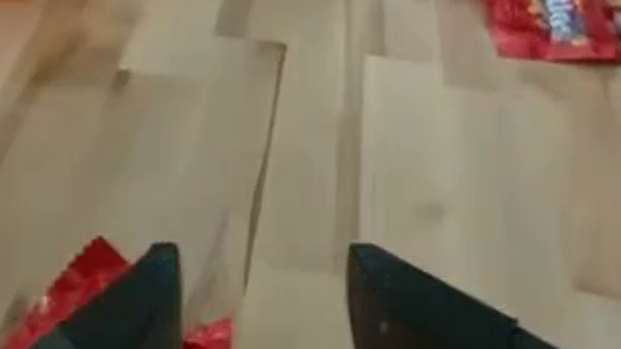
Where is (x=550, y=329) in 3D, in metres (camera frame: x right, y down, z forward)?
(0.091, 0.060, 0.272)

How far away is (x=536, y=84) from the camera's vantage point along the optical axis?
0.383 meters

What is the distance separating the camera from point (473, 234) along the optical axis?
30.0cm

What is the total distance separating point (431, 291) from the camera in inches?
3.52

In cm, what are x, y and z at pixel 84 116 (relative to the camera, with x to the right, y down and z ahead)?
(-11.3, -2.9, 31.4)

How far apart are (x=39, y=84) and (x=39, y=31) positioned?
0.156 ft

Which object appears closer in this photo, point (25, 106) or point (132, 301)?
point (132, 301)

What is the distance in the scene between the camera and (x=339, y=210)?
11.73 inches

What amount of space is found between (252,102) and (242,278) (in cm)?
10.8

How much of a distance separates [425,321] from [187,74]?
28.8 centimetres

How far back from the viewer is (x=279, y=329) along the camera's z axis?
9.91 inches

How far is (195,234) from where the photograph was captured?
0.276 m

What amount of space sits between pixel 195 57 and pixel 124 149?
8.0 cm

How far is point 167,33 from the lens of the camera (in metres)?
0.370

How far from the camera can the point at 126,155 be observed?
30.1 centimetres

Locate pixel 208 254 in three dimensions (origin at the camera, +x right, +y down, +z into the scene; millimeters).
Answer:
(-43, 33, 270)

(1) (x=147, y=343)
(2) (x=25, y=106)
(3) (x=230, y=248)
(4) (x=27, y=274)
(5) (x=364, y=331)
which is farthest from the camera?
(2) (x=25, y=106)

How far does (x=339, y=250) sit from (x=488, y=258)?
6.2cm

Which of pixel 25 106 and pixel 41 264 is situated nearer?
pixel 41 264

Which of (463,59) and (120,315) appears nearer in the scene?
(120,315)

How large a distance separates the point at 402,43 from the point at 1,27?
9.17 inches

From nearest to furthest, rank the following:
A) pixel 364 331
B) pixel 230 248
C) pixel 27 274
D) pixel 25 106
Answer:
pixel 364 331 < pixel 27 274 < pixel 230 248 < pixel 25 106

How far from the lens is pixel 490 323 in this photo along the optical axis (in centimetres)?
8.0
